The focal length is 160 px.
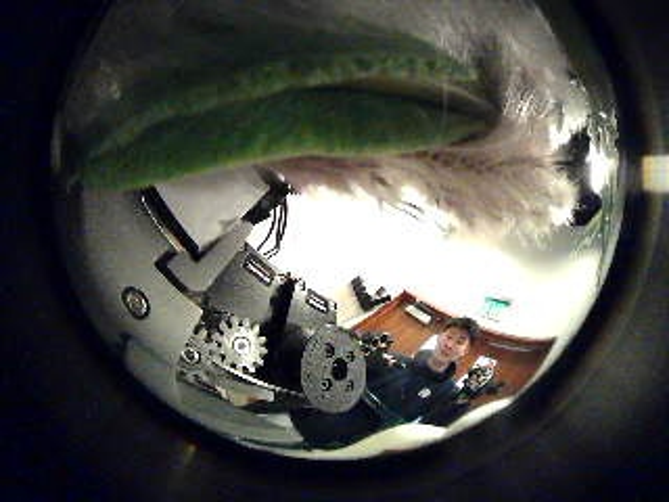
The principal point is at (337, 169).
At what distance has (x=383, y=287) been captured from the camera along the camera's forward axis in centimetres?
120.6
